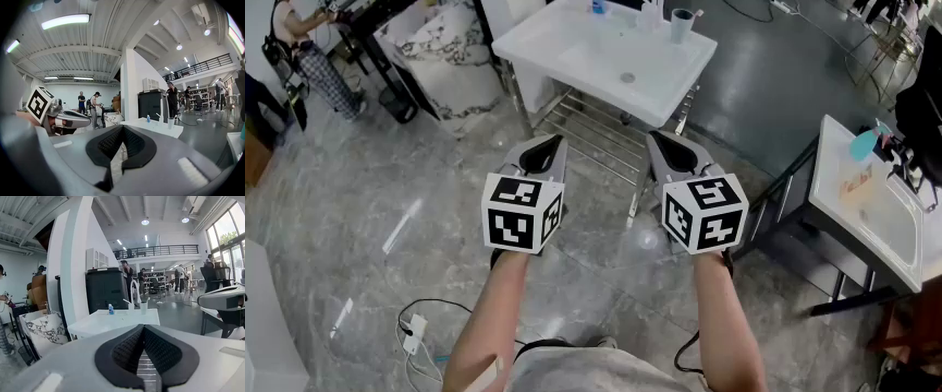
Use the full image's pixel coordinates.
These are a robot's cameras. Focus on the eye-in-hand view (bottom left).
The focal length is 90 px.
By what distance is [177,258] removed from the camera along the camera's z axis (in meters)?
4.976

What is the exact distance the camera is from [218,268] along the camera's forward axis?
1.104 meters

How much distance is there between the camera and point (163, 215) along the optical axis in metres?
3.872

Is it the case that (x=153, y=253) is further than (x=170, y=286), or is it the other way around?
(x=153, y=253)

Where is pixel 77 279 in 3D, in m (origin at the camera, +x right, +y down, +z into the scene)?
(-0.549, -0.165, 1.003)

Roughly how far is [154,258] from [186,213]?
405.1cm

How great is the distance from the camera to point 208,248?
339.1 centimetres

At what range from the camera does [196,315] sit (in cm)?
150.5

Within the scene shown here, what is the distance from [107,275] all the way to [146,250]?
5758 millimetres

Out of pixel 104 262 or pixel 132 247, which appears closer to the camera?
pixel 104 262

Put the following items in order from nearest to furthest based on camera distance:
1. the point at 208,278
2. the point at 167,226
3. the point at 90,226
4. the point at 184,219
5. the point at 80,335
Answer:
the point at 80,335
the point at 208,278
the point at 90,226
the point at 184,219
the point at 167,226

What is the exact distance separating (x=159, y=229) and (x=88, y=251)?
5.551 m

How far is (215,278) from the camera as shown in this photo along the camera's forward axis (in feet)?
3.847

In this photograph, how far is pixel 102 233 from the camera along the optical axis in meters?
3.059

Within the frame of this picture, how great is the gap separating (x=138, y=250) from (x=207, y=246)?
511.3 centimetres

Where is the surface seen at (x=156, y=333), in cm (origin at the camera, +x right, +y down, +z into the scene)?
(3.3, 4.2, 7.9)

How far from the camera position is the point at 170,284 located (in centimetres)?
487.9

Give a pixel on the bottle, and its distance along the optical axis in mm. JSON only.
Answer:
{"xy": [111, 309], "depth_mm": 944}
